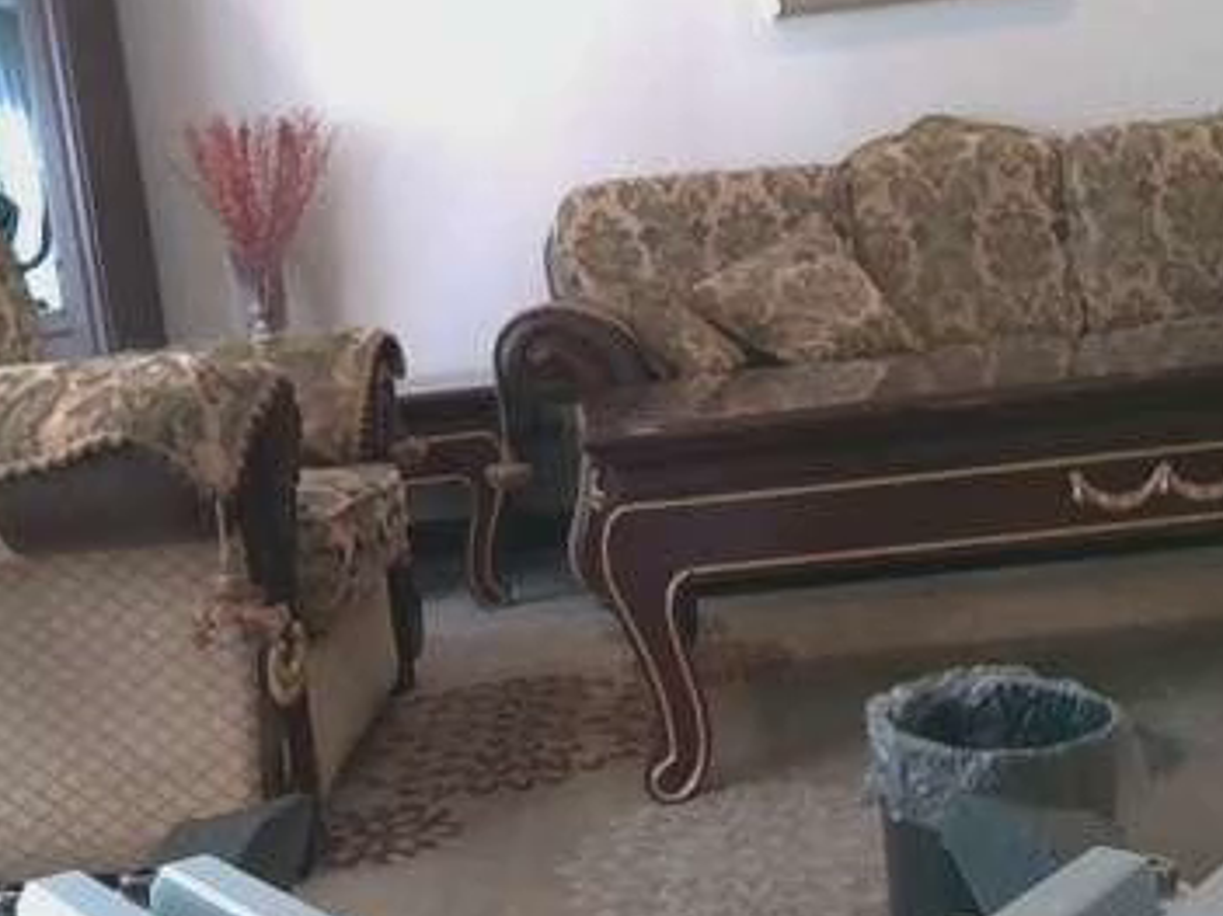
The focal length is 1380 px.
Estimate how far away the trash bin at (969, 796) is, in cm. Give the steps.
True span ≈ 21.3 cm
Edges: (883, 811), (1127, 770)
Apparent span = sqrt((1127 - 883)^2 + (811 - 770)^2) = 247 px
Distance = focal length * true span / apparent span = 1380 * 21.3 / 247 = 119.0 cm
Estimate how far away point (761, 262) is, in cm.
330.7
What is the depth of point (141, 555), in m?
1.62
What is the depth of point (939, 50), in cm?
363.4
